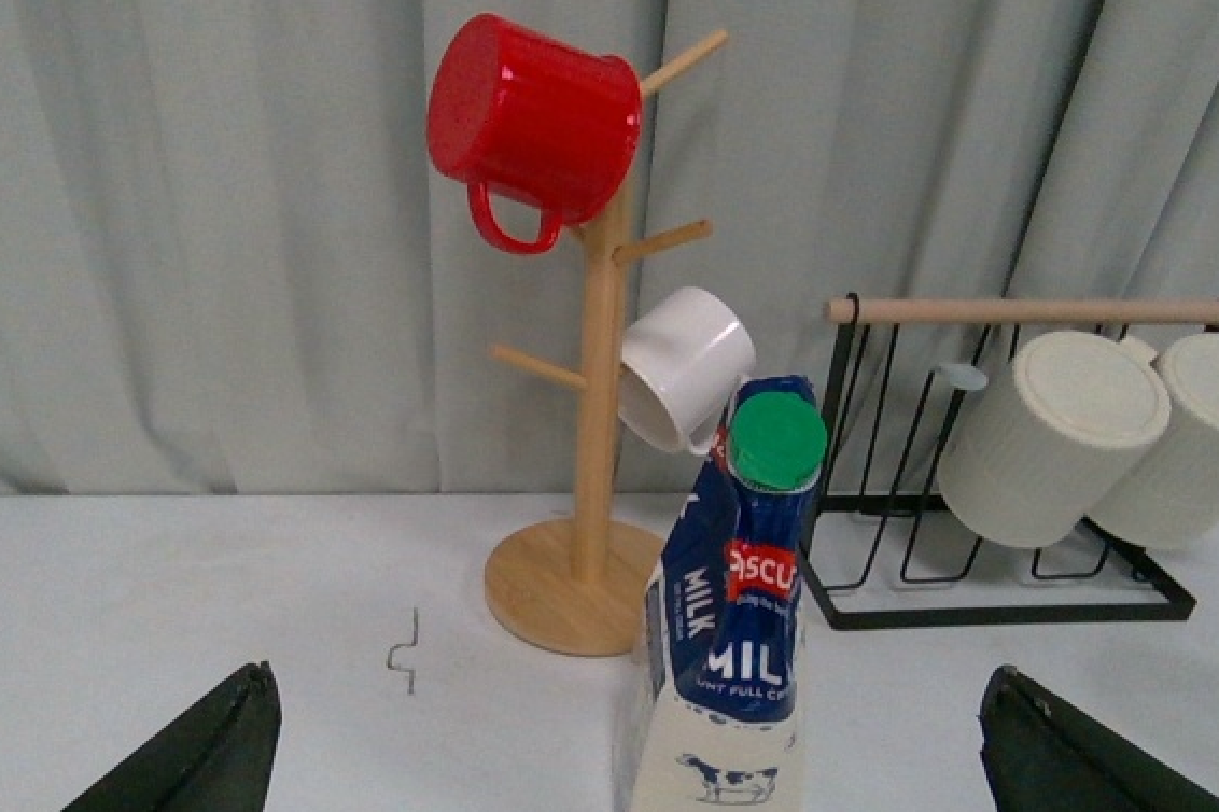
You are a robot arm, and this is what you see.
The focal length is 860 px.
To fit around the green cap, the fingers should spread 0.030 meters.
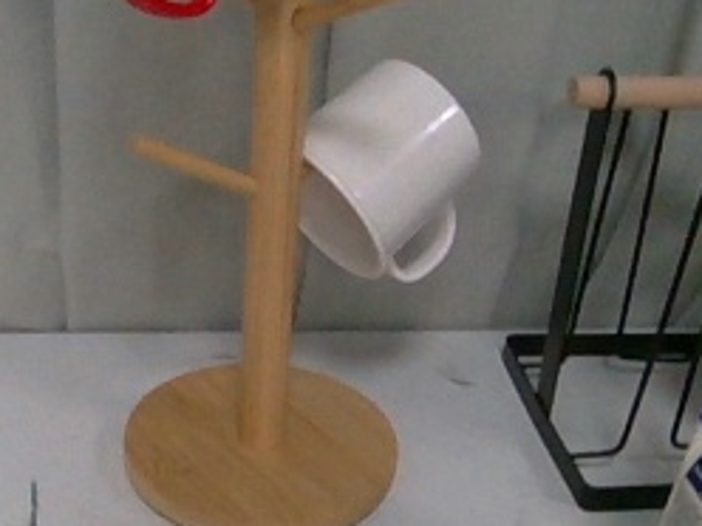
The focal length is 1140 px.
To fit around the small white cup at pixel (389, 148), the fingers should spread 0.068 meters.
